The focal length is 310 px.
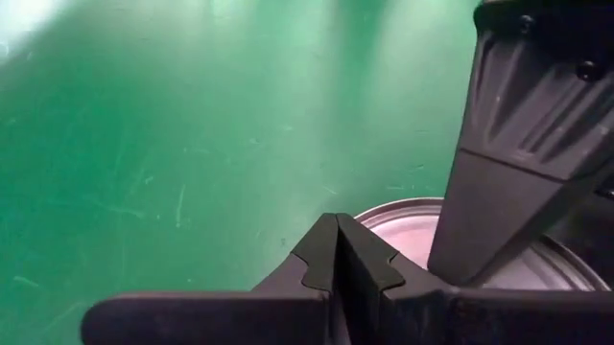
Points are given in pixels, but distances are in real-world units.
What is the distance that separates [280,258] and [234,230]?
19 mm

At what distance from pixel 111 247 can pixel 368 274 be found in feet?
0.278

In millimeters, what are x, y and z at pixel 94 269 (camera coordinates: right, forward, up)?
(-67, 96, -30)

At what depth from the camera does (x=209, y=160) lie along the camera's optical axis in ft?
0.400

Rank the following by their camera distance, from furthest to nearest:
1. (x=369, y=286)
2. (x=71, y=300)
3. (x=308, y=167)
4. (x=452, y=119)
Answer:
(x=452, y=119), (x=308, y=167), (x=71, y=300), (x=369, y=286)

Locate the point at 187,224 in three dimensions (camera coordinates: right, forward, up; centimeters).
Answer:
(-4.2, 10.8, -1.7)

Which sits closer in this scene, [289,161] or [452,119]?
[289,161]

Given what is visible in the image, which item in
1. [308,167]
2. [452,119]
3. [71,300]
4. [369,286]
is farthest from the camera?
[452,119]

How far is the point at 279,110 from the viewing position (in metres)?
0.140

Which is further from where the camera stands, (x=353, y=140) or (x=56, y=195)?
(x=353, y=140)

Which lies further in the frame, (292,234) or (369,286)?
(292,234)

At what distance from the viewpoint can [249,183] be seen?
0.119 metres

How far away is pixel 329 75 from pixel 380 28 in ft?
0.185

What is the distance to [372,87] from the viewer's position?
0.512 feet

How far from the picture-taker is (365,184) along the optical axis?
0.413ft

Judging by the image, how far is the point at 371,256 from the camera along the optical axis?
7.2 cm

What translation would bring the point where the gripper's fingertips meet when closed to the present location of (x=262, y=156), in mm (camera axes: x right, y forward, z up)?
(-29, 16, 27)

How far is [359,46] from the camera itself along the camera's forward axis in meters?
0.172

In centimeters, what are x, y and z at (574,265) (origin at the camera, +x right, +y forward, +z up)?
(7.5, 8.7, -2.6)

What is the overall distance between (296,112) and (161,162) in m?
0.060

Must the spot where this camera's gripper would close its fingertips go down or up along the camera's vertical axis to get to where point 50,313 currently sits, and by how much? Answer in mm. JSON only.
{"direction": "down", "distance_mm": 21}

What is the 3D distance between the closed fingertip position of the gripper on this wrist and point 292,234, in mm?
16

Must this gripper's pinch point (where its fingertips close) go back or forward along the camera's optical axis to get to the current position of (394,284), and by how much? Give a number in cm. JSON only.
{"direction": "back", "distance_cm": 5.0}

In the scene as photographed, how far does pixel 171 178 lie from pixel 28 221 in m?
0.045

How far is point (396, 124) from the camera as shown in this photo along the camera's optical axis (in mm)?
145

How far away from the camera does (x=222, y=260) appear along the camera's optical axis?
10.3cm

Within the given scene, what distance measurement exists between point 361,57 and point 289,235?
0.352 feet
